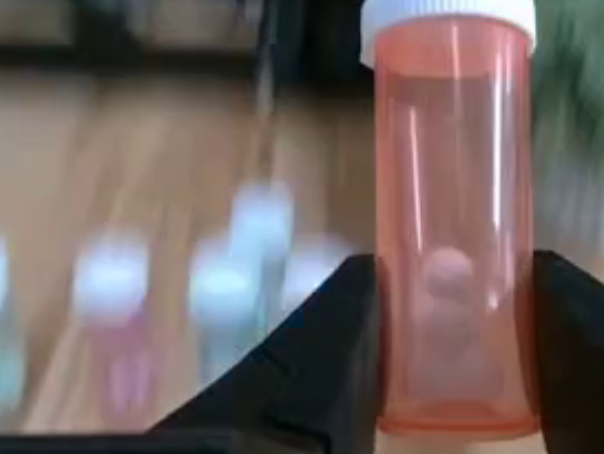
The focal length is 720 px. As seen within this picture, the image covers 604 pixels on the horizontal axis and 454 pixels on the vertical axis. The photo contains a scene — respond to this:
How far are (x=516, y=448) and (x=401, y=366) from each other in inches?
8.43

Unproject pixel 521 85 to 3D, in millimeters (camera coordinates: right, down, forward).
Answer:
(32, -21, 101)

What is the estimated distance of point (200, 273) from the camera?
27.7cm

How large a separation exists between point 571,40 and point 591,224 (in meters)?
0.100

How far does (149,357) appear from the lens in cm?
31.3

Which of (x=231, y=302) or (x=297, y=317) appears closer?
(x=297, y=317)

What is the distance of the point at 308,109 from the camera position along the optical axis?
51.2cm

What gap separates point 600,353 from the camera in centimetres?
7.2

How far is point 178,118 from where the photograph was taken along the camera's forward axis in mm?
498

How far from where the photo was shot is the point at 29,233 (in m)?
0.392

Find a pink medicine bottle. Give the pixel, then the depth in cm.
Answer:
(454, 204), 9.7 cm

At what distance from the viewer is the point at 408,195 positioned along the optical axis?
0.099 metres

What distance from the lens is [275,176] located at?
441 millimetres

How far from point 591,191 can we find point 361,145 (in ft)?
0.545

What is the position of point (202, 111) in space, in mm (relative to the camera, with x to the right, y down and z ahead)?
(-67, -80, 505)

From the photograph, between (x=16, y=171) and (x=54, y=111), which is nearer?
(x=16, y=171)

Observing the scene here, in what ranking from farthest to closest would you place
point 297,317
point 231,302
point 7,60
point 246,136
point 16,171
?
point 7,60, point 246,136, point 16,171, point 231,302, point 297,317

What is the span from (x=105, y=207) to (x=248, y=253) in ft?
0.470
